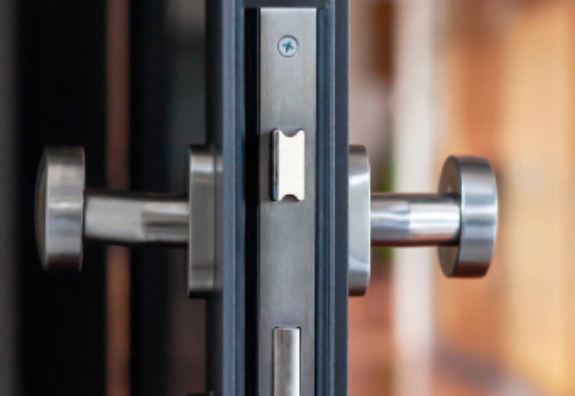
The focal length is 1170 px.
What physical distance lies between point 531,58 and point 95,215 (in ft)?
18.8

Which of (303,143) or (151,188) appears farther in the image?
(151,188)

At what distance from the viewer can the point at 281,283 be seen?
1.47ft

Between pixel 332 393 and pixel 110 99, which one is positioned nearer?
pixel 332 393

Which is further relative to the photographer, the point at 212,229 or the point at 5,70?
the point at 5,70

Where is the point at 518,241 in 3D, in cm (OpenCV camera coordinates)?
(126, 23, 633)

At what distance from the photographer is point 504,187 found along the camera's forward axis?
6557 millimetres

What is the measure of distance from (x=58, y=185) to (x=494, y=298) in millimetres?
6293

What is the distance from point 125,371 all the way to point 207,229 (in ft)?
1.94

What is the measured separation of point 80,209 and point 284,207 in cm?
10

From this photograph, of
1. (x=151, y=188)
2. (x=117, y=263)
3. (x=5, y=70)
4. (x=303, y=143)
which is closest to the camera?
(x=303, y=143)

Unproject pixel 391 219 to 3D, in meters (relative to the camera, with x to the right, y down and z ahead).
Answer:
(0.04, 0.01, 0.49)

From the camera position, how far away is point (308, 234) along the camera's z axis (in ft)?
1.47

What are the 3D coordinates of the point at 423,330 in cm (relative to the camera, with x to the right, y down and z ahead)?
(95, 93, 807)

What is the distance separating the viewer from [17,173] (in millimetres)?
734

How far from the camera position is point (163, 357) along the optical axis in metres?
0.92

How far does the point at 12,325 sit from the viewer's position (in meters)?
0.72

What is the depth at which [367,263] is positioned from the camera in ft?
1.55

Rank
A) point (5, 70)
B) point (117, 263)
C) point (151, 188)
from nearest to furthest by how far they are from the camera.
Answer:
point (5, 70) < point (151, 188) < point (117, 263)

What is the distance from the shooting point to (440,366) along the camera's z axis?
7.52 meters

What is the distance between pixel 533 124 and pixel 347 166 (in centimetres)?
573

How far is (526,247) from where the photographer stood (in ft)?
20.2

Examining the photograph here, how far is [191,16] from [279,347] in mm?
306
